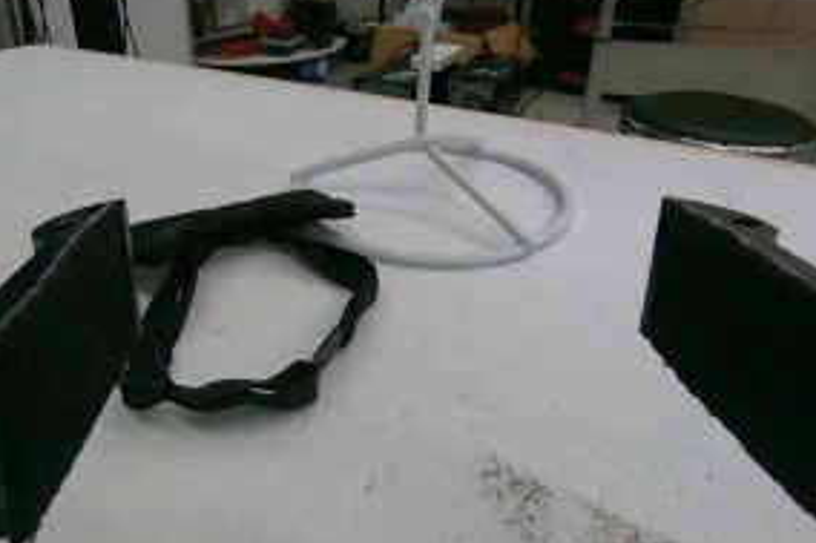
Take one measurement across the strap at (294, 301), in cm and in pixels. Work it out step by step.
Physical span: about 7.9 cm
Edges: (150, 301), (372, 301)
Span in the image = 372 - 150 = 222 px
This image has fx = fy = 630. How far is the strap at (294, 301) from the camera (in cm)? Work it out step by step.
Depth = focal length * physical span / span in the image = 630 * 7.9 / 222 = 22.4 cm
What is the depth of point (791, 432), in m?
0.07
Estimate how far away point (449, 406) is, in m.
0.18
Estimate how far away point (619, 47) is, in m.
1.66
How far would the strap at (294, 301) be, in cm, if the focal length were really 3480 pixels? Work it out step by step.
Depth = focal length * physical span / span in the image = 3480 * 7.9 / 222 = 123.8 cm
